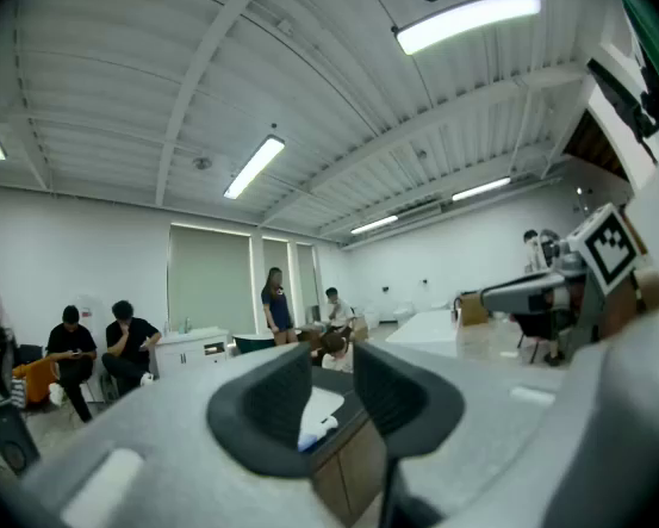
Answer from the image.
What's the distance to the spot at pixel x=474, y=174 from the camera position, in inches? Its depth is about 93.7 in.
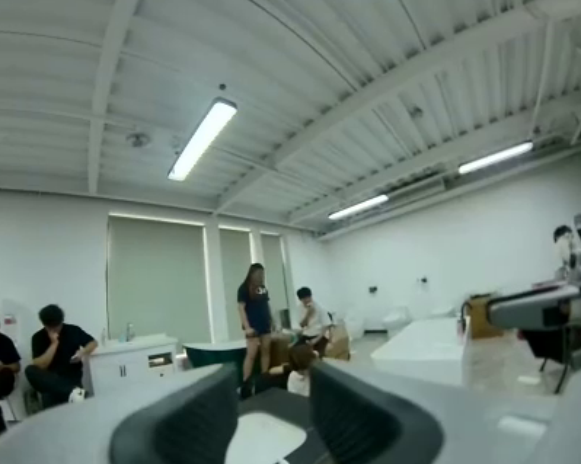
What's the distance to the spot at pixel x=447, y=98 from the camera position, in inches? Its depth is about 77.6 in.
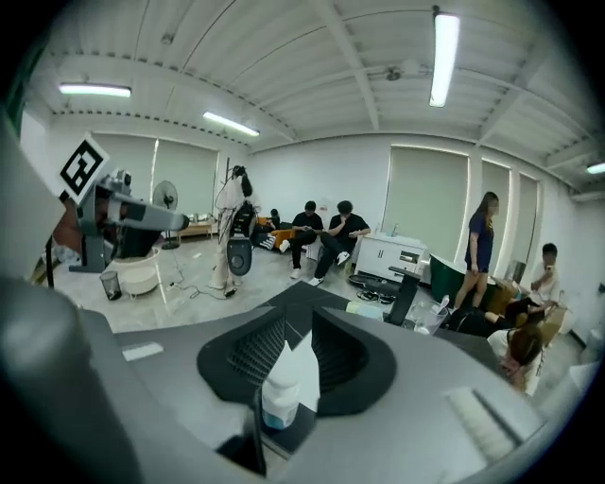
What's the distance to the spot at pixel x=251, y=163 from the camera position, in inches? Its depth is about 161.9 in.
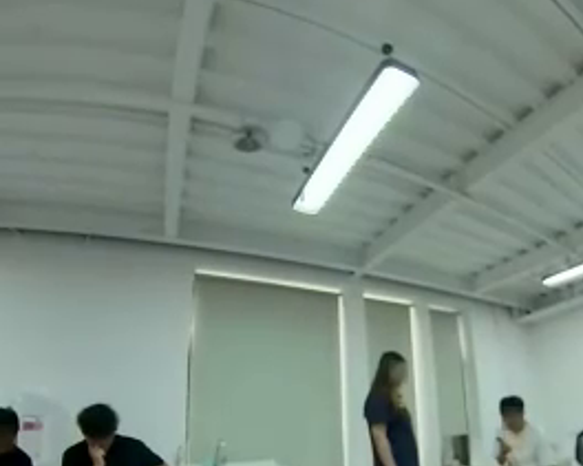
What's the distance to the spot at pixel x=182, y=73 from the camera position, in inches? Its depth is about 62.7 in.
